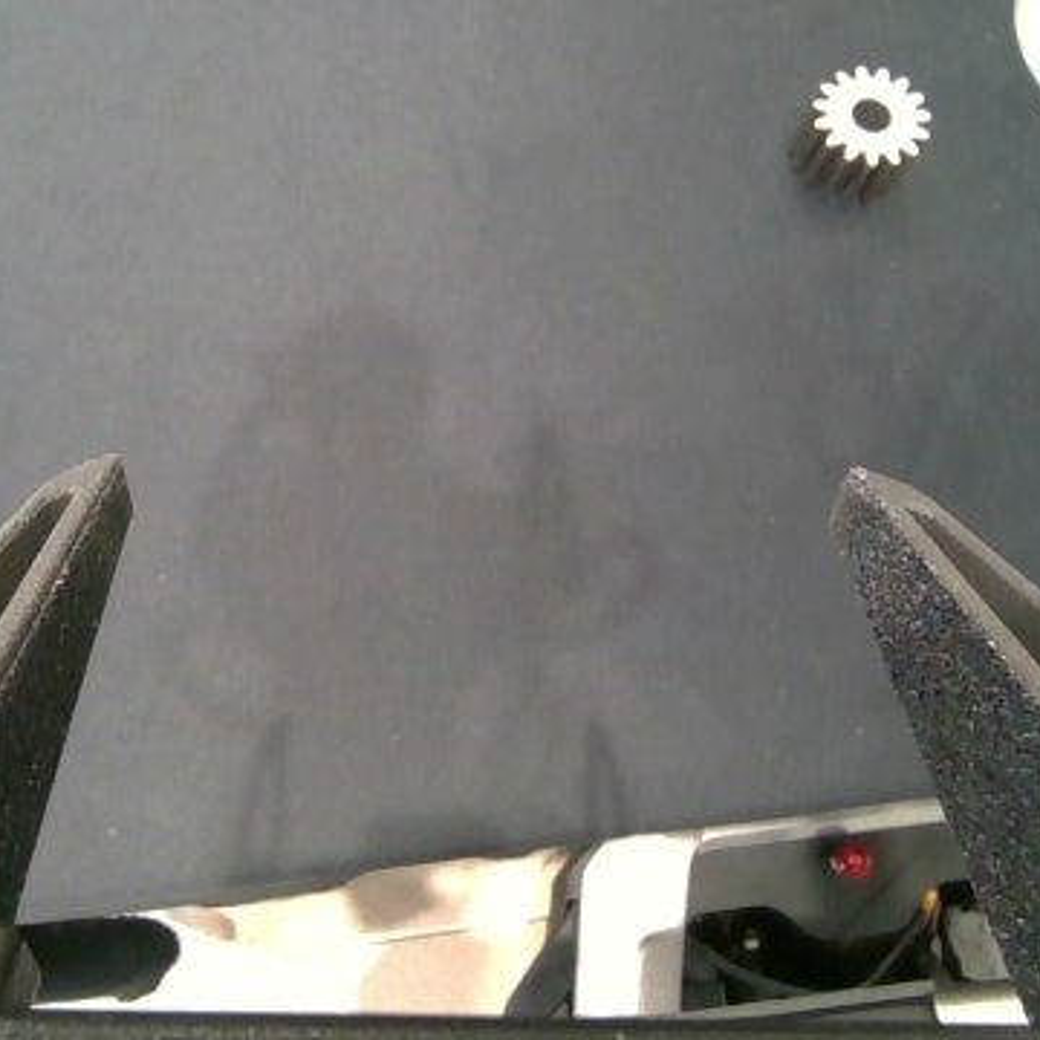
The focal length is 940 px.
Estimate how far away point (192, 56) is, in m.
0.379
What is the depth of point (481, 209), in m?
0.361
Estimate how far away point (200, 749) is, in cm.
31.0
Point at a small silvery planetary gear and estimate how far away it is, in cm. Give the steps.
Location: (862, 128)
Edge pixels: (811, 108), (912, 158)
Size in the image = sqrt((912 - 811)^2 + (158 - 108)^2) = 113 px
True size: about 4.1 cm
Depth = focal length * true size / size in the image = 940 * 4.1 / 113 = 34.1 cm
